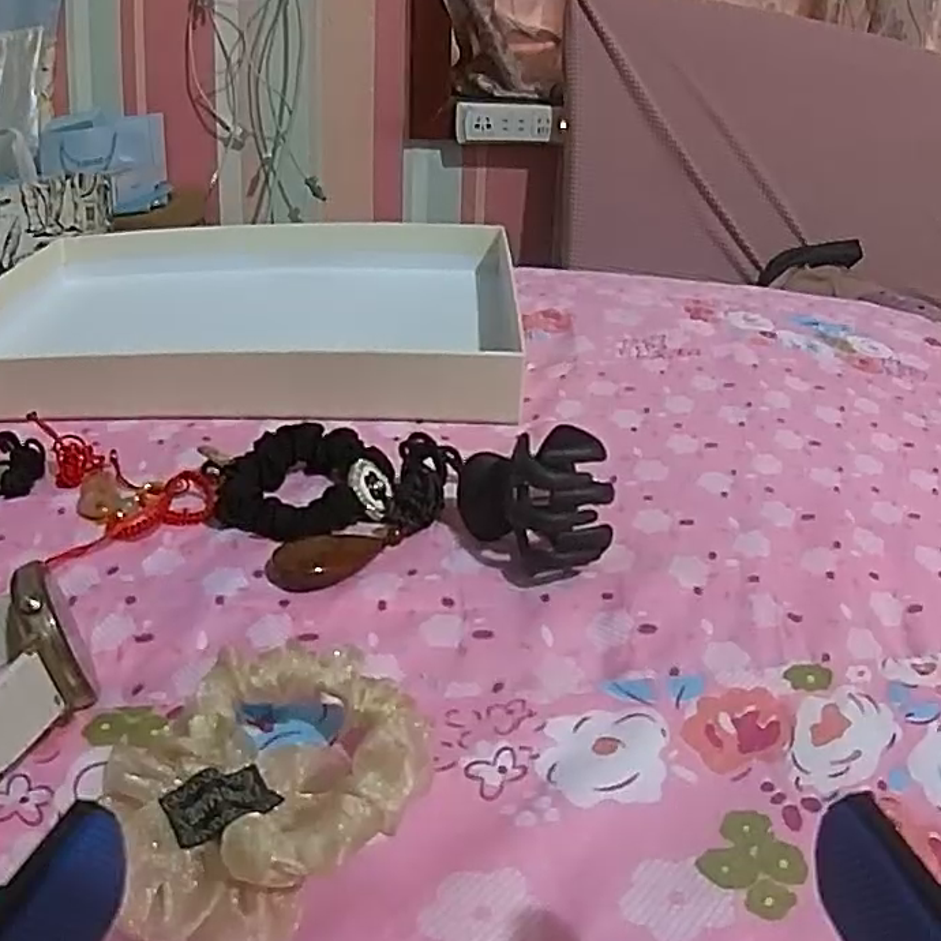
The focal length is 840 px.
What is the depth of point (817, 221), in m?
1.151
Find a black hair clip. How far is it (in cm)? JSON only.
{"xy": [528, 499], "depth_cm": 27.1}
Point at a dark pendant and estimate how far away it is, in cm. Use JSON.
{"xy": [300, 566], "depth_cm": 27.2}
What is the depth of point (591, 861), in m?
0.183
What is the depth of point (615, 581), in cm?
27.8
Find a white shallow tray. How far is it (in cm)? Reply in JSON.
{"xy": [209, 321], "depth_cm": 47.4}
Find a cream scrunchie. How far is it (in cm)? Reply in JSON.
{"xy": [225, 893], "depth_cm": 16.4}
